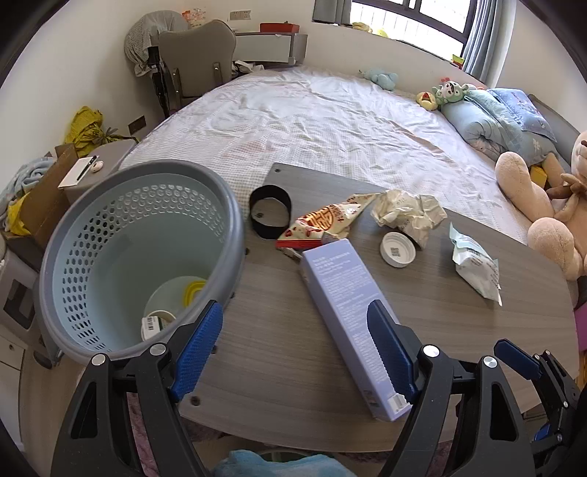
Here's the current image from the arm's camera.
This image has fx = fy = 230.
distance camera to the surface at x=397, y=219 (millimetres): 229
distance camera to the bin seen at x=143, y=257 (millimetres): 341
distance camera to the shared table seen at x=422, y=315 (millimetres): 191
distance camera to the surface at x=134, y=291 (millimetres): 343
